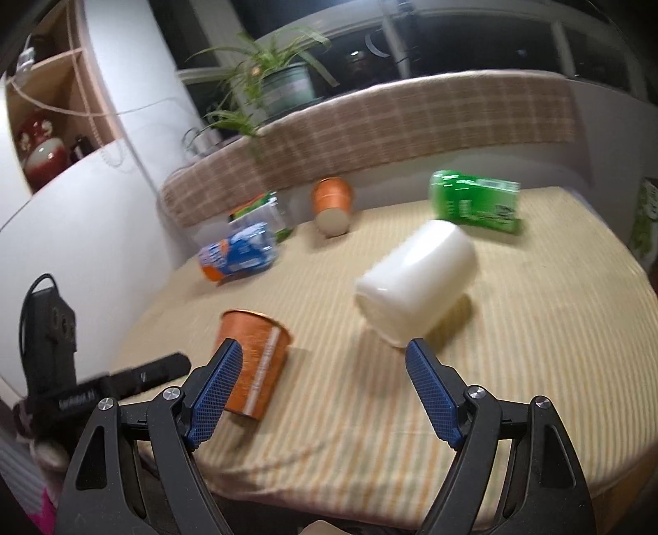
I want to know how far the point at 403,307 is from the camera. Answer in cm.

The point at 403,307 sits about 16.5 centimetres away.

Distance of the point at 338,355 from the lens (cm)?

About 22.4 centimetres.

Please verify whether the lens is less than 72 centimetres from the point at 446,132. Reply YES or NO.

YES

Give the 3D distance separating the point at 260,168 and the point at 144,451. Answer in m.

0.500 metres or so.

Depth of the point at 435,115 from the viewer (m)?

Depth: 0.312 metres.

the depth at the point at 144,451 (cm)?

It's 18.5 centimetres away.

